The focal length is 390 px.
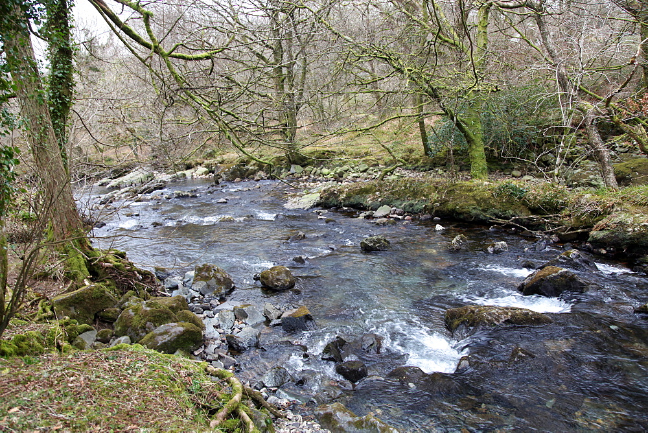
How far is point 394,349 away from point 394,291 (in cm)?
180

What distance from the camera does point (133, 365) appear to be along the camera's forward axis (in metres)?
3.23

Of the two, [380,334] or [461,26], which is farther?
[461,26]

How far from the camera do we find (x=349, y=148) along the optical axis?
67.8 feet

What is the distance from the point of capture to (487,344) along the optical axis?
16.2ft

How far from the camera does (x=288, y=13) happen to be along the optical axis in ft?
17.9

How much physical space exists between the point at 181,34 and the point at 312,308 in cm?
448

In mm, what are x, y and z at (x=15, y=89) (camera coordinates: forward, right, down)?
(3500, -2801, -1149)

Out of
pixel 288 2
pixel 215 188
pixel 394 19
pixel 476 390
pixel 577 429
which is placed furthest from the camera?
pixel 215 188

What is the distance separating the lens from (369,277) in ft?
24.4

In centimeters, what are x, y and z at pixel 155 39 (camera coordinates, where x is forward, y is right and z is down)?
(414, -180, -190)

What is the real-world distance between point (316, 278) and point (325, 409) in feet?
12.6

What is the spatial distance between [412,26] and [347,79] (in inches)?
84.2

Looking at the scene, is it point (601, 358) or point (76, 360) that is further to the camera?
point (601, 358)

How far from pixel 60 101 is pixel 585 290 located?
8.40 metres

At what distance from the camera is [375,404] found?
4.02 m

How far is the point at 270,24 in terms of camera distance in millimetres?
5082

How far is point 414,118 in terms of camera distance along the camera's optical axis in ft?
42.7

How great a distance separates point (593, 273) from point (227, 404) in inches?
257

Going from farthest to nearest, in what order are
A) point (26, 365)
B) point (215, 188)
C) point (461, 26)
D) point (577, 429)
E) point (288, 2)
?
point (215, 188) > point (461, 26) > point (288, 2) > point (577, 429) > point (26, 365)

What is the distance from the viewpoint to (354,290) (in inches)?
271

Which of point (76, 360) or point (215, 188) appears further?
point (215, 188)

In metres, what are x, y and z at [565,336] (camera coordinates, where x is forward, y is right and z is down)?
(4.97, 3.11, 1.54)
